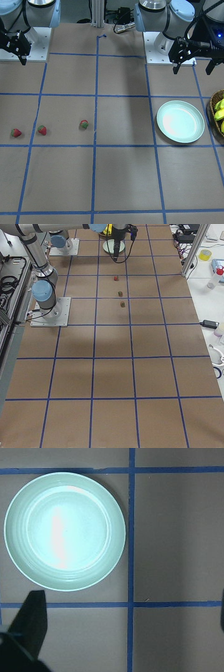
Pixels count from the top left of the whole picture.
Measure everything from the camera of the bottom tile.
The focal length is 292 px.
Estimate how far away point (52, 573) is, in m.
0.503
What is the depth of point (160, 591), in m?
0.521
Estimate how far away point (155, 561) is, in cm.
51.1
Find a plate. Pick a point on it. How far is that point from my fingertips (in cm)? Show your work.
Where the fingertips would meet: pixel (133, 596), depth ≈ 15.9 cm
Plate: pixel (65, 531), depth ≈ 49.5 cm
Forward = object depth - fingertip depth = 49.5 - 15.9 = 33.6 cm
Right of the fingertips ≈ -9.1 cm
Down from the fingertips ≈ -2.9 cm
Total distance = √(forward² + right² + down²) = √(33.6² + (-9.1)² + (-2.9)²) = 34.9 cm
